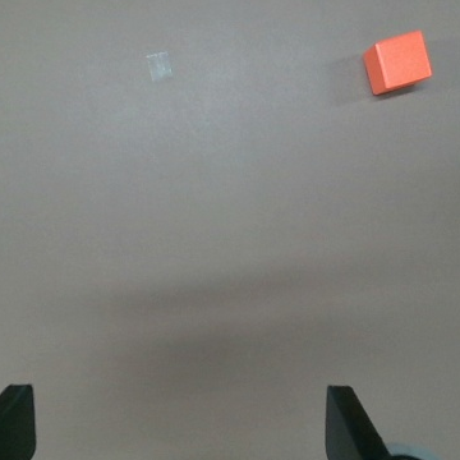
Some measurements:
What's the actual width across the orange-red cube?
roughly 6.6 cm

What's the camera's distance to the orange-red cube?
Maybe 50.9 cm.

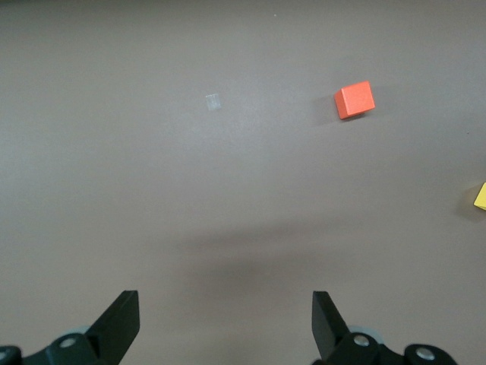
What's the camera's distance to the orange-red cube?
Maybe 51.0 cm.

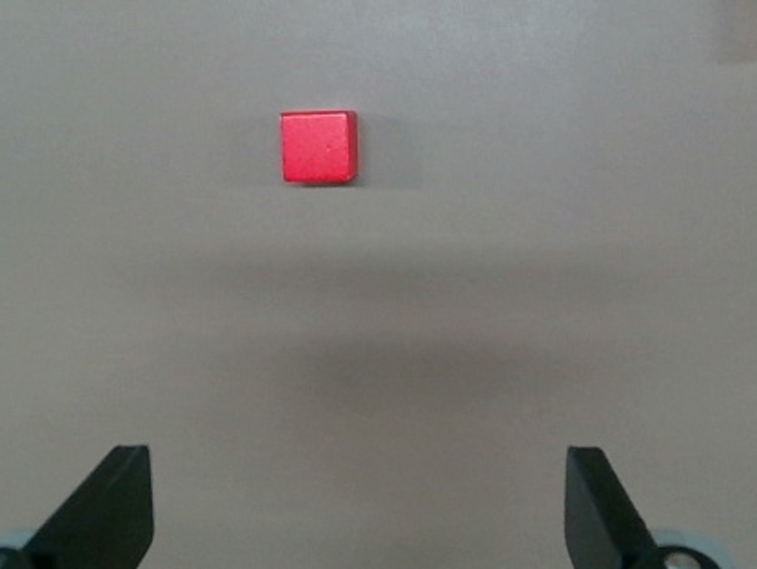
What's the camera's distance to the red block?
Maybe 50.8 cm.

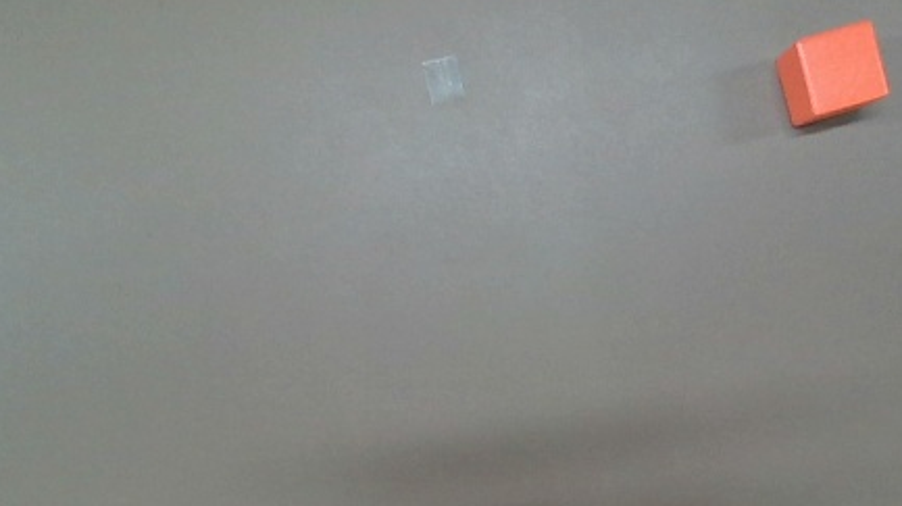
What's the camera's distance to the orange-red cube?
Maybe 50.7 cm.

